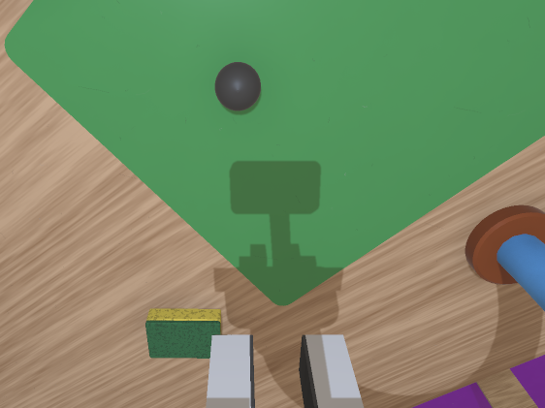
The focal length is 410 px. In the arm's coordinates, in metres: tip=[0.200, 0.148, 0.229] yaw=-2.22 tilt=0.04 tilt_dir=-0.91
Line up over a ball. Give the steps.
Ball: at (238, 86)
Going straight down, the gripper lands at: (251, 121)
Offset right in the picture ≈ -0.011 m
Offset up in the picture ≈ 0.038 m
Picture right, in the arm's axes = (cos(yaw), sin(yaw)) = (cos(-2.22), sin(-2.22)) = (-0.605, -0.797)
Picture up, in the arm's axes = (-sin(yaw), cos(yaw)) = (0.797, -0.605)
Move = offset right × picture right + offset up × picture up = -0.011 × (-0.605, -0.797) + 0.038 × (0.797, -0.605) = (0.037, -0.014) m
Target = tip + move = (0.200, 0.148) + (0.037, -0.014) = (0.237, 0.134) m
Length of the move = √(0.037² + (-0.014)²) = 0.040 m
Lined up before moving (within 0.02 m)? 0.040 ≥ 0.02, so no
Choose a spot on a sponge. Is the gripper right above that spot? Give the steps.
Sponge: at (181, 332)
Going straight down, the gripper lands at: (251, 121)
Offset right in the picture ≈ -0.081 m
Offset up in the picture ≈ -0.239 m
Picture right, in the arm's axes = (cos(yaw), sin(yaw)) = (cos(-2.22), sin(-2.22)) = (-0.605, -0.797)
Picture up, in the arm's axes = (-sin(yaw), cos(yaw)) = (0.797, -0.605)
Move = offset right × picture right + offset up × picture up = -0.081 × (-0.605, -0.797) + (-0.239) × (0.797, -0.605) = (-0.141, 0.209) m
Target = tip + move = (0.200, 0.148) + (-0.141, 0.209) = (0.059, 0.357) m
Length of the move = √((-0.141)² + 0.209²) = 0.252 m
Lined up (within 0.02 m)? 0.252 ≥ 0.02, so no
